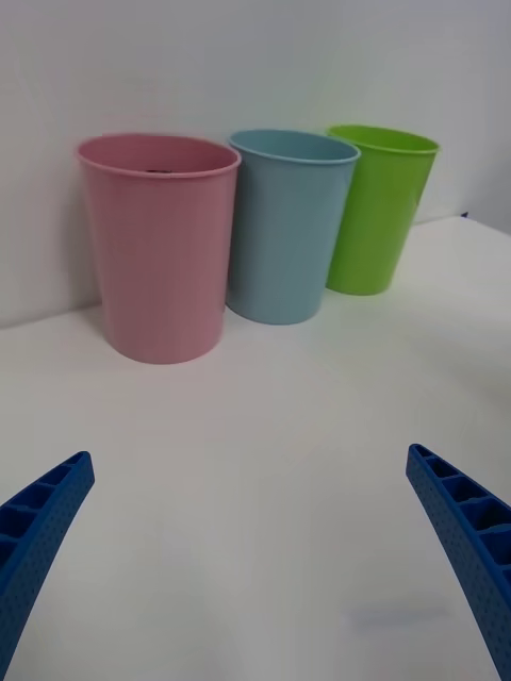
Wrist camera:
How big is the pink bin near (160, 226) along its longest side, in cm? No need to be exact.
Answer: 26 cm.
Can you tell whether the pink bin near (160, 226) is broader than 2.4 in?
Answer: Yep.
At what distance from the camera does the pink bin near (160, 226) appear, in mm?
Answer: 394 mm.
